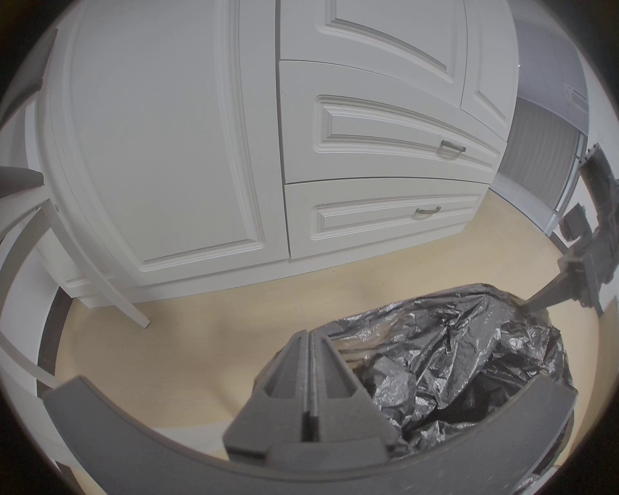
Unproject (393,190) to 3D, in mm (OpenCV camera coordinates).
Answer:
(189, -127, 335)

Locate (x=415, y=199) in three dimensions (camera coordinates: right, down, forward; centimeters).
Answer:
(27.5, -12.4, 37.7)

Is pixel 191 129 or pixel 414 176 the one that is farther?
pixel 414 176

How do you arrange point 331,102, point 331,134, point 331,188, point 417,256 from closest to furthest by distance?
point 331,102 → point 331,134 → point 331,188 → point 417,256

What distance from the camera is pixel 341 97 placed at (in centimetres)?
18.9

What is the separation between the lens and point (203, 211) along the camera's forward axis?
25.1 cm

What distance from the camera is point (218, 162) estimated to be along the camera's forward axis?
20.9cm

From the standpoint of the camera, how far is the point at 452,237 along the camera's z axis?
0.59 meters

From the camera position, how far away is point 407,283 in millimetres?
432

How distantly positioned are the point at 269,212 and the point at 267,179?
0.206ft

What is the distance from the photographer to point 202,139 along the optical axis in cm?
18.0

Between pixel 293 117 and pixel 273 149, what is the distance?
54 mm

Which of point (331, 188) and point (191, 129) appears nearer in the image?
point (191, 129)

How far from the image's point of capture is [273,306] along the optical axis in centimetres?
38.4

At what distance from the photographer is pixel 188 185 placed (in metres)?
0.21

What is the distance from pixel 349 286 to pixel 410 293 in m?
0.18

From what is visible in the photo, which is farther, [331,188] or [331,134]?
[331,188]

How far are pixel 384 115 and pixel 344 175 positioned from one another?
12.8 centimetres

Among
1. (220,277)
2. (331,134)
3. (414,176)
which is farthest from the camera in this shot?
(220,277)

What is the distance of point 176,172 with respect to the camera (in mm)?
195

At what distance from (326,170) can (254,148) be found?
0.12m

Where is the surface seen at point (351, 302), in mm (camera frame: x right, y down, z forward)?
(106, 134, 395)

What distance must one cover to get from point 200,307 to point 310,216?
357 millimetres
